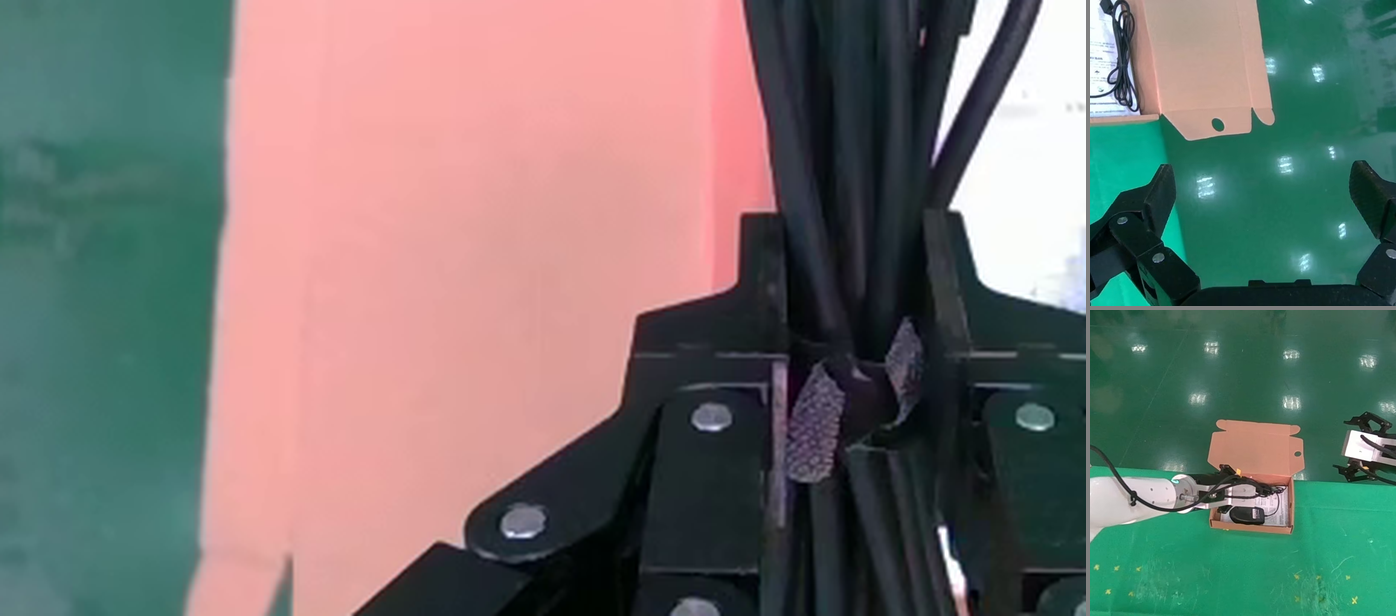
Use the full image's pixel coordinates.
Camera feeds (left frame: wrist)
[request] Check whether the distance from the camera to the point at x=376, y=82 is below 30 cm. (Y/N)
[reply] N.
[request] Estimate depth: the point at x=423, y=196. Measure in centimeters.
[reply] 39.9 cm or so.
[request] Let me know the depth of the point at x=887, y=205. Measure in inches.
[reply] I'd estimate 5.8 in.
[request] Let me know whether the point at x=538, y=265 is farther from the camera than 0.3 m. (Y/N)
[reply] Y.
